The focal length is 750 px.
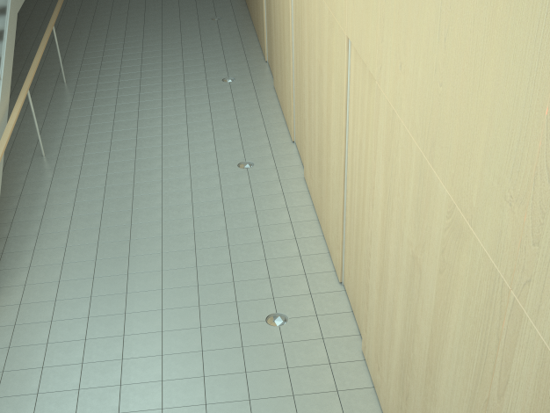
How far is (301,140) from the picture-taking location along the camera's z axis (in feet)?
28.7

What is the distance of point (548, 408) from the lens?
2.51m

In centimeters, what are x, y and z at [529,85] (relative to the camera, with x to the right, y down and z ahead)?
(81, -36, 266)

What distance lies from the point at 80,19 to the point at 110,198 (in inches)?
301

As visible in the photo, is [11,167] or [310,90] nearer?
[310,90]

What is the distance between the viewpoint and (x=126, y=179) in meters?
8.76

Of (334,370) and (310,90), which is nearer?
(334,370)

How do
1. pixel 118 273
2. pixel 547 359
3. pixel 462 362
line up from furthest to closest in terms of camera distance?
pixel 118 273 → pixel 462 362 → pixel 547 359

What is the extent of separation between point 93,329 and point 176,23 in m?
9.12

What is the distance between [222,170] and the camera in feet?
28.9

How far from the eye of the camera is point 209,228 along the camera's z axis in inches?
300

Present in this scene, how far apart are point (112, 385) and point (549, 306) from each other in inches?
150

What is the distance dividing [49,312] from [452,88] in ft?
14.0

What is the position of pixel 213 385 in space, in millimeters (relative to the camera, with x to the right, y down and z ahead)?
(-450, 1317, 5471)

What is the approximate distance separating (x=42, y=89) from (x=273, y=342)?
730 centimetres

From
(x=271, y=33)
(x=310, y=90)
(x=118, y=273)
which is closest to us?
(x=118, y=273)

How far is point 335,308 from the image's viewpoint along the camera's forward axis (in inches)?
248

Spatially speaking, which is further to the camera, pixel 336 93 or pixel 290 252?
pixel 290 252

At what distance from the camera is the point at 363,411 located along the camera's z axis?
5157mm

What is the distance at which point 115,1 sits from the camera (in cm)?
1602

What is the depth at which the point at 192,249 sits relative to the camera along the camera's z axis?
7.28 m

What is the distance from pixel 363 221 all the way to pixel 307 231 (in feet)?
6.25

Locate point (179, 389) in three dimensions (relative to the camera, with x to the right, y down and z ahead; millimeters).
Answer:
(-707, 1346, 5440)
